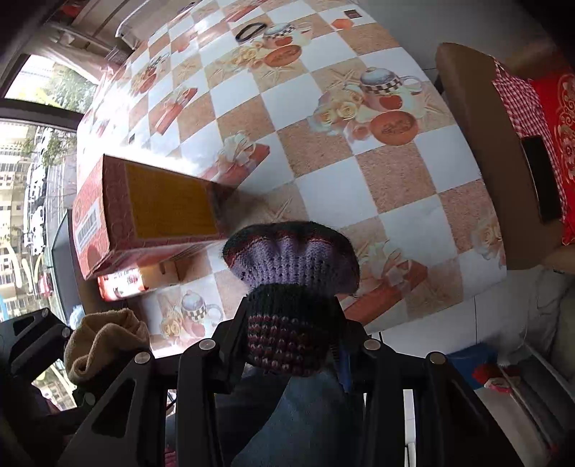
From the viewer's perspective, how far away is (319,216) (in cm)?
21.8

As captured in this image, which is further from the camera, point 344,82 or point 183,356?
point 344,82

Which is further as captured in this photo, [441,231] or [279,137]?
[279,137]

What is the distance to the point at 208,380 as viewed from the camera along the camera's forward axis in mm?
62

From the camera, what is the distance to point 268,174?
231 mm

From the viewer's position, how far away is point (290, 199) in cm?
22.6

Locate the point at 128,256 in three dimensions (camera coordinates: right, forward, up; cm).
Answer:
(-12.1, 13.5, -0.8)

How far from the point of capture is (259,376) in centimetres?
41.4

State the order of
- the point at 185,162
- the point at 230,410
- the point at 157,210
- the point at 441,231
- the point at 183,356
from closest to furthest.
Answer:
1. the point at 183,356
2. the point at 157,210
3. the point at 441,231
4. the point at 185,162
5. the point at 230,410

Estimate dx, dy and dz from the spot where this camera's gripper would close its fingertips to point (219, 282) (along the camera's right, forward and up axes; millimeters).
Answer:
(-87, 128, -8)

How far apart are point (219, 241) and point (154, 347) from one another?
0.836 ft

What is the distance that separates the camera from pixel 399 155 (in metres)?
0.188

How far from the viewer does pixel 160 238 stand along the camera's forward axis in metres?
0.151

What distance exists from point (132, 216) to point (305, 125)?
190 millimetres

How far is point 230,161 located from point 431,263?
24.5 cm

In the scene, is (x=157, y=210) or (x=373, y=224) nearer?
(x=157, y=210)

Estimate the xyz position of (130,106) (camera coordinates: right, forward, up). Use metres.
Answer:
(-0.340, 0.308, 0.297)

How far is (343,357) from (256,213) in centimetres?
18.9

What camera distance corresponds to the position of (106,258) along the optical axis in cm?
11.3

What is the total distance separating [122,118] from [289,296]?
0.520 meters

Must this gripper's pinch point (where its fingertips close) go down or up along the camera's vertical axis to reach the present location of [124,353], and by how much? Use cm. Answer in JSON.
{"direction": "down", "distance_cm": 1.9}

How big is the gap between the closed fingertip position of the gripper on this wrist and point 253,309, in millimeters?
44

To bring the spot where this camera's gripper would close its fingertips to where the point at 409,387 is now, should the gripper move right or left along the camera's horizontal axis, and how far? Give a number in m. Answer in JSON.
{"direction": "right", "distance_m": 0.044}

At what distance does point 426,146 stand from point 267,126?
0.175 meters

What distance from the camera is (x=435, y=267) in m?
0.181

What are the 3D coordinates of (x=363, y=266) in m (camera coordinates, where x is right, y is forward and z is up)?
(0.071, 0.205, -0.020)

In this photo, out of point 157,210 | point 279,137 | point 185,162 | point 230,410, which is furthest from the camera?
point 230,410
